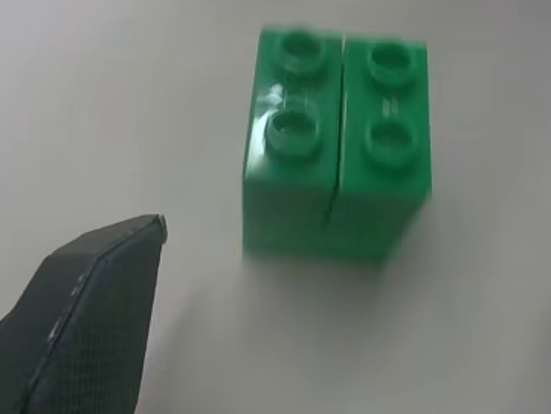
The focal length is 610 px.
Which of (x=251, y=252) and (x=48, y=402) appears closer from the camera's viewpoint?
(x=48, y=402)

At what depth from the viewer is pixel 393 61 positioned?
0.11 meters

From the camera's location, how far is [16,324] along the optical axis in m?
0.07

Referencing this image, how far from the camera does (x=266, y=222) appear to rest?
0.11 meters

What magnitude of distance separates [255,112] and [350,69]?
19 mm

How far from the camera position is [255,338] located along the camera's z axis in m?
0.12

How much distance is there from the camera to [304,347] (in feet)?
0.39

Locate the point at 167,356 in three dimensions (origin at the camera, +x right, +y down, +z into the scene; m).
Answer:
(-0.020, 0.028, 0.117)

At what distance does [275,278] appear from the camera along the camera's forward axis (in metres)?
0.12

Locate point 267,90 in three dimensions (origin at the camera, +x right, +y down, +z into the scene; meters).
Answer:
(-0.001, -0.021, 0.108)

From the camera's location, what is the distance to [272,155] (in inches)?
3.97

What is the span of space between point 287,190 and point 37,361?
52mm

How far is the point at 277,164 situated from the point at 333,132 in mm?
12

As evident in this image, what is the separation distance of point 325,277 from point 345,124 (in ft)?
0.11

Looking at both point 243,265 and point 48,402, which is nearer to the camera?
point 48,402

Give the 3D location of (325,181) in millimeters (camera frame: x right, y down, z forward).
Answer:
(8, -4, 100)

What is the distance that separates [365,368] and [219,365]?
28mm

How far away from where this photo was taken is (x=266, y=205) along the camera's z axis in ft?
0.35

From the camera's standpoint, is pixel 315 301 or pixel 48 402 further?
pixel 315 301

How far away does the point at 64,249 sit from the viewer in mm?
81

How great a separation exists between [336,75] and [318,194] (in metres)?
0.02
